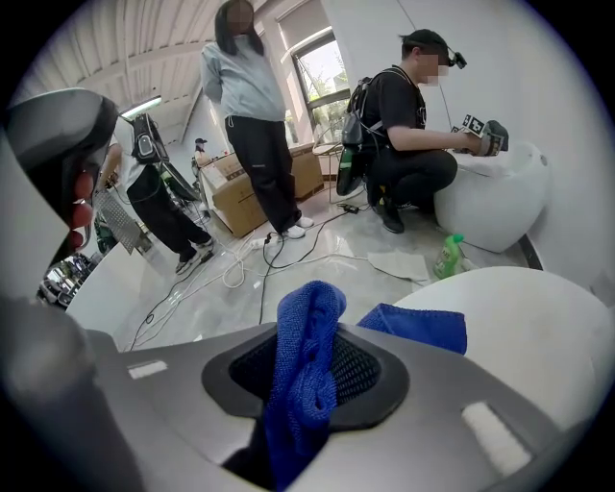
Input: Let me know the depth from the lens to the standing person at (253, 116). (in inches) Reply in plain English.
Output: The distance between the lens and the standing person at (253, 116) is 21.8 inches.
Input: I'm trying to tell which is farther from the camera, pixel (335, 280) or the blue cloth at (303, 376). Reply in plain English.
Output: Of pixel (335, 280) and the blue cloth at (303, 376), the camera is farther from pixel (335, 280).
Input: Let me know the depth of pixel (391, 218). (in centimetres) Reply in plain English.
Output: The distance between the lens and pixel (391, 218) is 85.2 centimetres.
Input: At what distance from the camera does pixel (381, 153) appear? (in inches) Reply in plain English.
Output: In camera coordinates, pixel (381, 153) has a depth of 24.5 inches.
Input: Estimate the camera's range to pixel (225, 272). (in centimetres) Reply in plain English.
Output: Relative to the camera, pixel (225, 272) sits at a depth of 95.0 centimetres.
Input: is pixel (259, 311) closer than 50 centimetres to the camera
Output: No.
